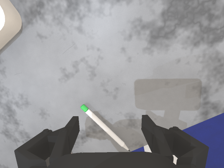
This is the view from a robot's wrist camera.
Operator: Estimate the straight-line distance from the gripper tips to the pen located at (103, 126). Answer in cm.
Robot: 6.2 centimeters
